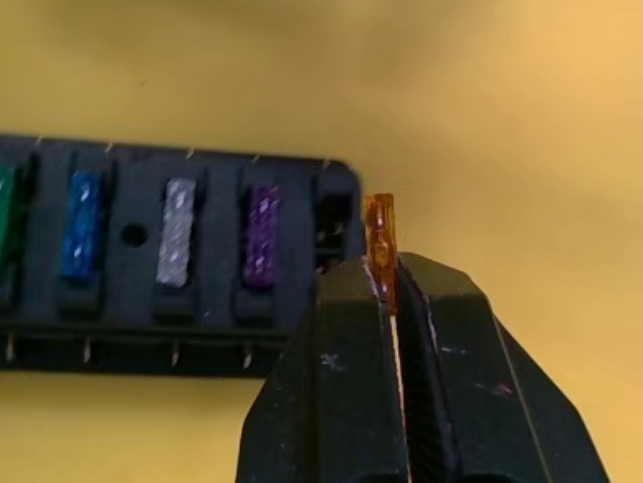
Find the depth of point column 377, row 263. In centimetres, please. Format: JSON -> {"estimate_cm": 9}
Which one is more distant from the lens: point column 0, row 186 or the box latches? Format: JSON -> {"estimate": null}
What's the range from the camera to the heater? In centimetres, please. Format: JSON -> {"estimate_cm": null}
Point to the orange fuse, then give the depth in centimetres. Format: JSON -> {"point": [379, 232], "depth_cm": 10}
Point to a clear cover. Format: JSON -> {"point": null}
